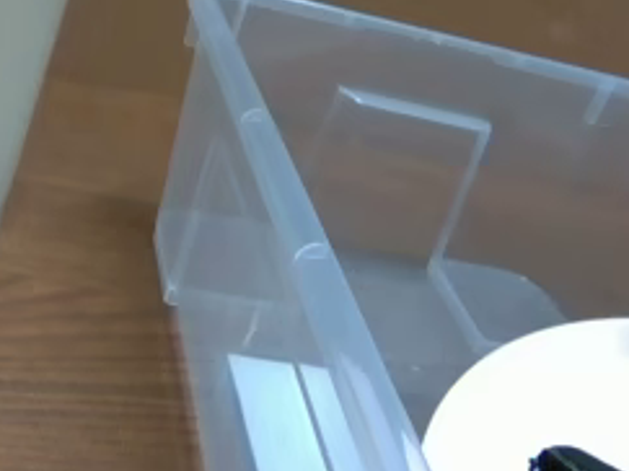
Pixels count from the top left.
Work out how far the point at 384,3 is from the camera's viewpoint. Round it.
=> It's about 62 centimetres away.
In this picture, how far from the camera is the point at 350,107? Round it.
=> 44 centimetres or so.
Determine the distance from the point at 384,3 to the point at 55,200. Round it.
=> Roughly 30 centimetres.
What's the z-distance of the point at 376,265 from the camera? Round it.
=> I'd estimate 50 centimetres.
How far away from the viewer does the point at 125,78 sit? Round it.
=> Its depth is about 60 centimetres.
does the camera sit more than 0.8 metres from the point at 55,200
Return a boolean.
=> False
